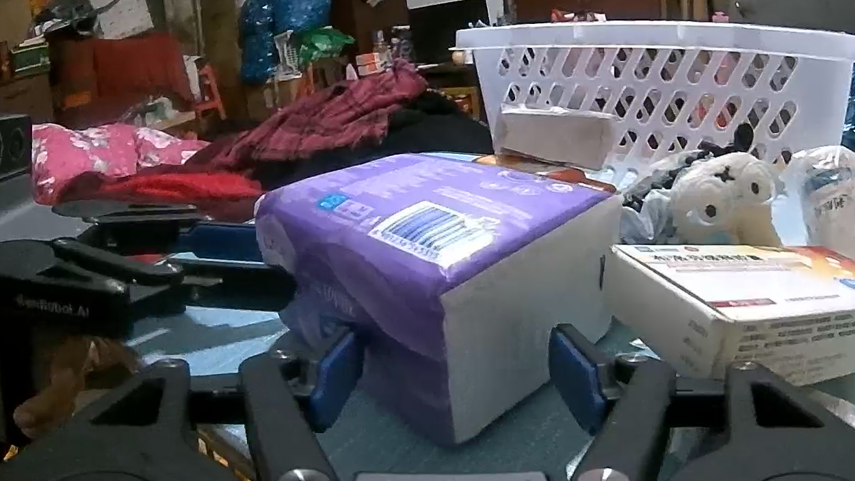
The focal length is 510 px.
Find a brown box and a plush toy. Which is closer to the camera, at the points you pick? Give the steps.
Brown box: pixel (553, 138), depth ≈ 27.8 cm
Plush toy: pixel (730, 193), depth ≈ 18.7 cm
Compare the depths: 18.7 < 27.8
Closer to the camera: plush toy
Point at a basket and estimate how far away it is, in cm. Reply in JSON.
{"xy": [655, 83], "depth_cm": 27.2}
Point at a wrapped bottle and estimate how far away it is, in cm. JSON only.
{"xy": [840, 200], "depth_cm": 19.3}
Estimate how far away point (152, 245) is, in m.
0.231
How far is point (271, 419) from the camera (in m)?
0.072
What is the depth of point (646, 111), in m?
0.285
